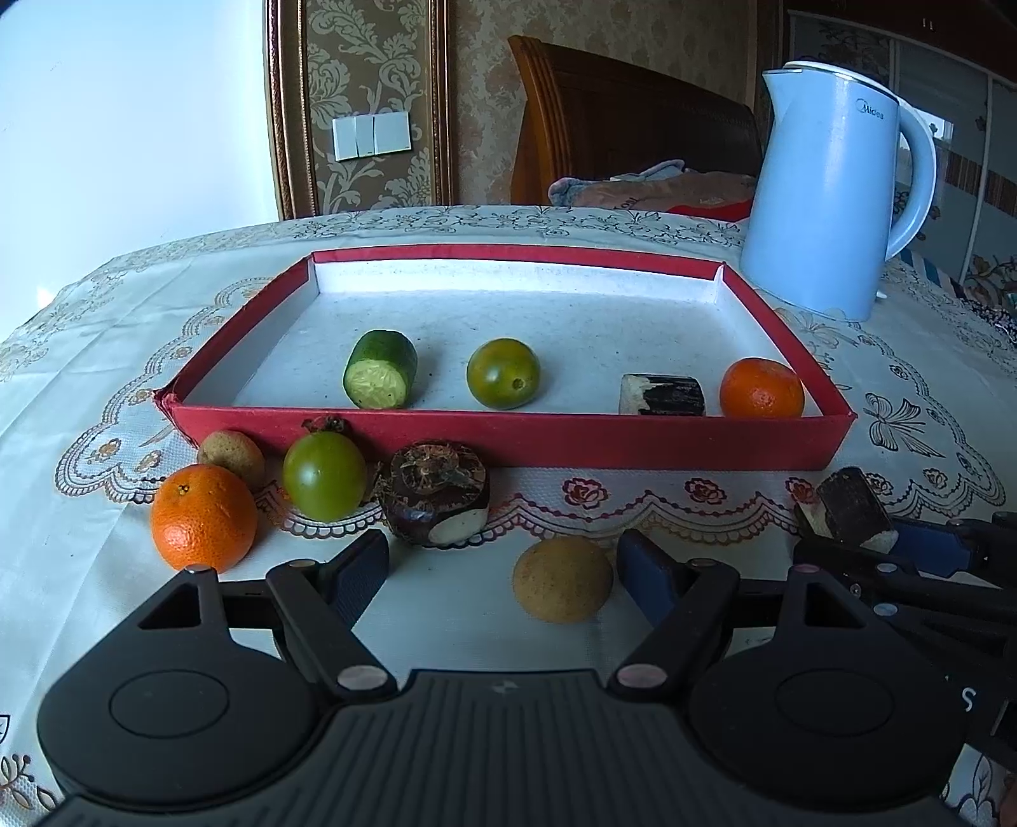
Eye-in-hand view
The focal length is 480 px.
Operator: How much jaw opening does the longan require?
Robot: 3.1 centimeters
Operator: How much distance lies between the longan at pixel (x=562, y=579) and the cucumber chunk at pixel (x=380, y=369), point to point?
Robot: 12.7 centimeters
